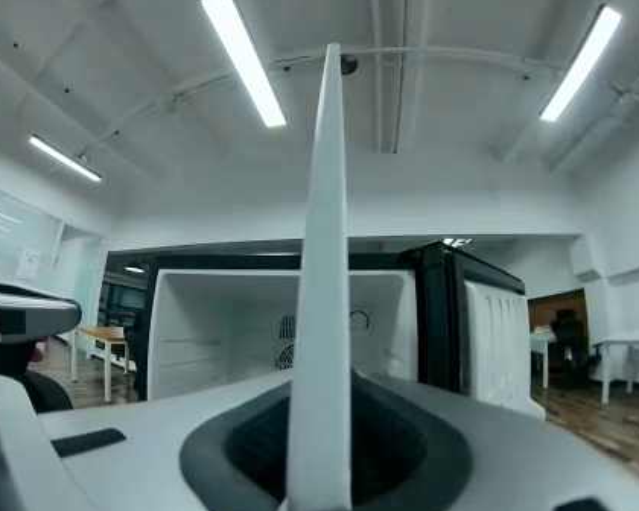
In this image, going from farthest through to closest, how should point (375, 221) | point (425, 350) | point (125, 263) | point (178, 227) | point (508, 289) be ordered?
point (125, 263)
point (178, 227)
point (375, 221)
point (508, 289)
point (425, 350)

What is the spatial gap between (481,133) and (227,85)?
9.752 ft

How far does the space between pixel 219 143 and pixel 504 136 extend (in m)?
3.913

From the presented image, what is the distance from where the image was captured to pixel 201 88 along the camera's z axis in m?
1.645

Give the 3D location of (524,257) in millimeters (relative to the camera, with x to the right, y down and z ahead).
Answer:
(3441, 13, 3048)

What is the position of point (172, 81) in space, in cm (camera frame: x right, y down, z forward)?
(-169.5, -198.6, 203.9)

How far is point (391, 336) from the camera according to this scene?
0.318 m

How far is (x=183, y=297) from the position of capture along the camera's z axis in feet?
1.187

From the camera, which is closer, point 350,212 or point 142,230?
point 350,212

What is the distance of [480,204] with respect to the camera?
249.2 cm

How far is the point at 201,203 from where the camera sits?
10.582 feet

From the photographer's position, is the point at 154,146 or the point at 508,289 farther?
the point at 154,146

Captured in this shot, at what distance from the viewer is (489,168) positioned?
8.366ft

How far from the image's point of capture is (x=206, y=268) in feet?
1.013

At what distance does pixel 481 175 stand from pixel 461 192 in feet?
1.383

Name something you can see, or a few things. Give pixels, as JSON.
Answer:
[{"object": "shelf", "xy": [327, 271]}]

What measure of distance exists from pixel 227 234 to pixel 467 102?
3.406 metres

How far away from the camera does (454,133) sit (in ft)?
8.167
